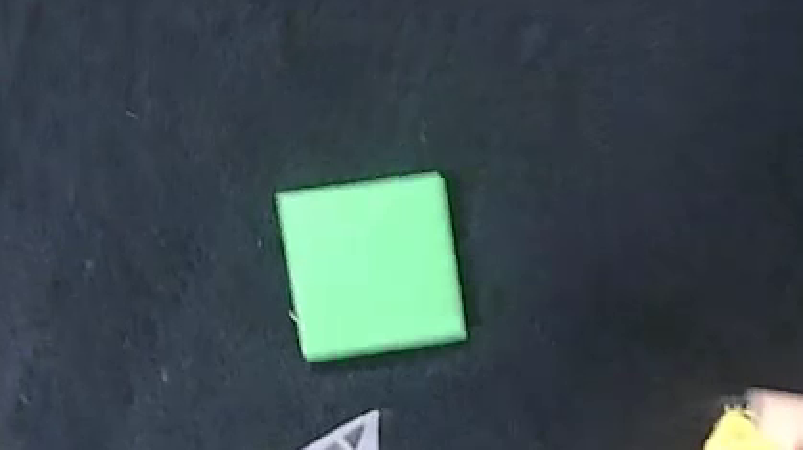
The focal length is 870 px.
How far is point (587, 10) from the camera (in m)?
0.183
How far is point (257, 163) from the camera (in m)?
0.181
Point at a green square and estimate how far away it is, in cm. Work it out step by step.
Position in the image: (368, 244)
Opposite edges: (359, 183), (383, 351)
Apparent size = sqrt((383 - 359)^2 + (351 - 183)^2) = 170 px
True size: about 3.5 cm
Depth = focal length * true size / apparent size = 870 * 3.5 / 170 = 17.9 cm
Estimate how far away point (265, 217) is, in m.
0.182
